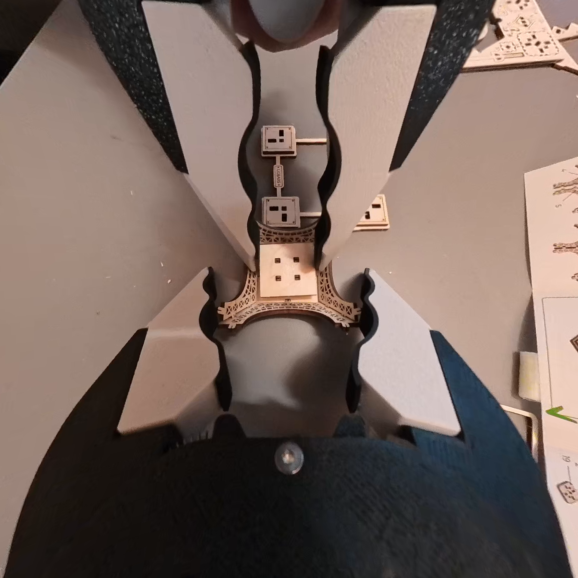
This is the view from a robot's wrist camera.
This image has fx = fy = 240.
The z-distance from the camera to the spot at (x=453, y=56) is 6.5 centimeters.
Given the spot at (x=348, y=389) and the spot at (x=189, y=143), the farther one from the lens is the spot at (x=348, y=389).
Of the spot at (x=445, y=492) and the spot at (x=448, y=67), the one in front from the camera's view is the spot at (x=445, y=492).
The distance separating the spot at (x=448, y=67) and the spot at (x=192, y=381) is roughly 11.2 centimeters.
